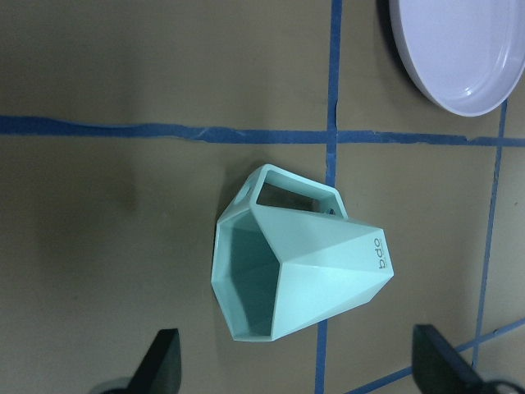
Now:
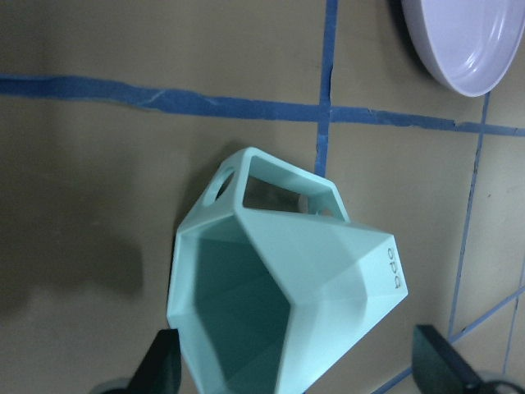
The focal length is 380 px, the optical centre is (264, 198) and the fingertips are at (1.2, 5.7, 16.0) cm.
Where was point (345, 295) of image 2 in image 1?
[326, 265]
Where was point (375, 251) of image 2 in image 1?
[360, 239]
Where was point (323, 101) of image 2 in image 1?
[330, 127]
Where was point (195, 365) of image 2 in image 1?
[229, 315]
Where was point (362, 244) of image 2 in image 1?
[347, 232]
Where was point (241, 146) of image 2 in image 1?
[262, 163]
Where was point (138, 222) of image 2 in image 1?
[191, 215]
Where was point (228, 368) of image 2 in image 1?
[252, 319]
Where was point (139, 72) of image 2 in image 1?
[190, 117]
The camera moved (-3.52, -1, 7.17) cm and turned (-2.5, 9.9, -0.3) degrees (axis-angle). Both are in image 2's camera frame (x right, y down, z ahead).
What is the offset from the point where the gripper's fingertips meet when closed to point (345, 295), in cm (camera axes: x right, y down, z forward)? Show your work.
In image 1: (326, 265)
Lens distortion: small
Without the rotation = (326, 265) rotated by (2.5, -9.9, 0.3) degrees = (259, 247)
Parallax in x = 259 - 345 = -86 px
Pixels from centre = 259 - 264 = -5 px
Depth = (focal length * move right - pixels from centre * move ahead) / parallax = (380 * (-3.52) - (-5) * 7.17) / (-86) = (-1337.6 - (-35.85)) / (-86) = -1301.75 / (-86) = 15.1 cm
Right of the camera = (x - centre x) * depth / focal length = (345 - 264) * 15.1 / 380 = 3.2 cm
Down from the camera = (y - centre y) * depth / focal length = (295 - 198) * 15.1 / 380 = 3.9 cm
Offset = (right, down, depth) - fingertips = (3.2, 3.9, 15.1) - (1.2, 5.7, 16.0) = (2.0, -1.8, -0.9) cm
Between the fingers? no
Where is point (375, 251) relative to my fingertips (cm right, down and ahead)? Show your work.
In image 1: (360, 239)
Lens distortion: small
Without the rotation = (360, 239) rotated by (2.5, -9.9, 0.3) degrees = (292, 222)
Parallax in x = 292 - 375 = -83 px
Pixels from centre = 292 - 264 = 28 px
Depth = (focal length * move right - pixels from centre * move ahead) / parallax = (380 * (-3.52) - 28 * 7.17) / (-83) = (-1337.6 - 200.76) / (-83) = -1538.36 / (-83) = 18.5 cm
Right of the camera = (x - centre x) * depth / focal length = (375 - 264) * 18.5 / 380 = 5.4 cm
Down from the camera = (y - centre y) * depth / focal length = (251 - 198) * 18.5 / 380 = 2.6 cm
Offset = (right, down, depth) - fingertips = (5.4, 2.6, 18.5) - (1.2, 5.7, 16.0) = (4.2, -3.1, 2.5) cm
Between the fingers? no
